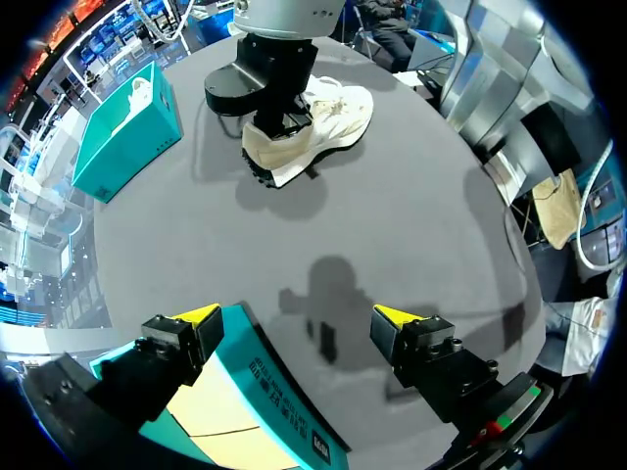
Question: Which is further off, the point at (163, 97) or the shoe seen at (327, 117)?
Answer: point at (163, 97)

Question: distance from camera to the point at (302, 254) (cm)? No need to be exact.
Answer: 32

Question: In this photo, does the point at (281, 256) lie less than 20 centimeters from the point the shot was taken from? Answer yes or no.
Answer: No.

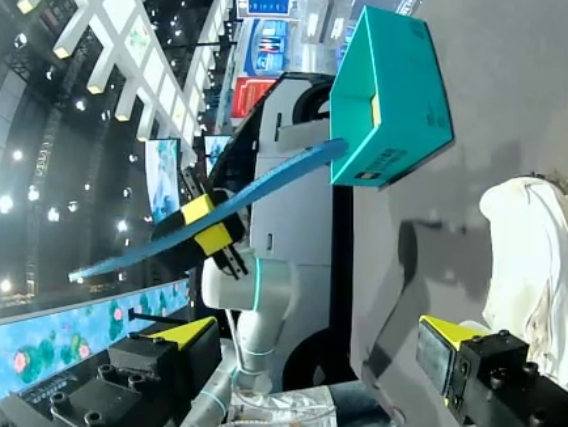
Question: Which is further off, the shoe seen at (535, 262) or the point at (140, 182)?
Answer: point at (140, 182)

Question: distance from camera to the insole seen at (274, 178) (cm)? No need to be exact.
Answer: 20

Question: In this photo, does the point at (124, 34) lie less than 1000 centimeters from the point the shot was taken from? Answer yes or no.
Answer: Yes.

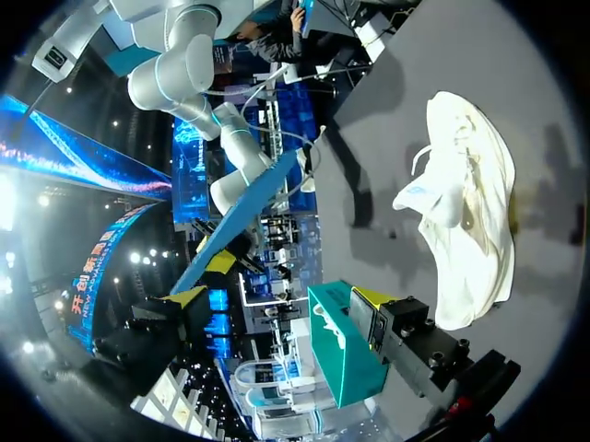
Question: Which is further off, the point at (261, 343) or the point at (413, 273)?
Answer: point at (261, 343)

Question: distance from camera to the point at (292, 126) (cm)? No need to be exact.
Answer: 233

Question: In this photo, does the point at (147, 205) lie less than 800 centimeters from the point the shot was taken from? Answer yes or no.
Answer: Yes.

